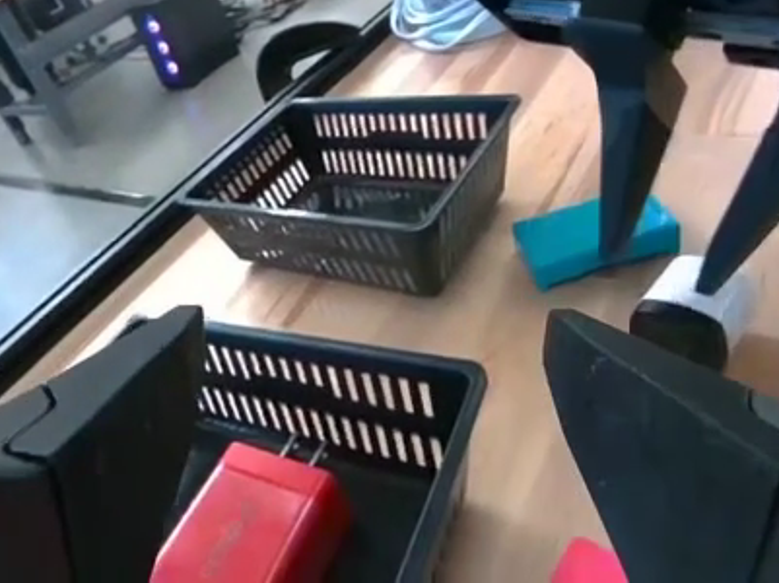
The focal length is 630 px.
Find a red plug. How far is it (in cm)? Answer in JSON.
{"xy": [261, 531], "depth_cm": 19.4}
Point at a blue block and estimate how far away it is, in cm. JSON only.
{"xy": [558, 236], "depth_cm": 27.9}
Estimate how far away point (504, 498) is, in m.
0.21
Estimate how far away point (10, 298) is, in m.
2.39
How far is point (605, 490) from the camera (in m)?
0.09
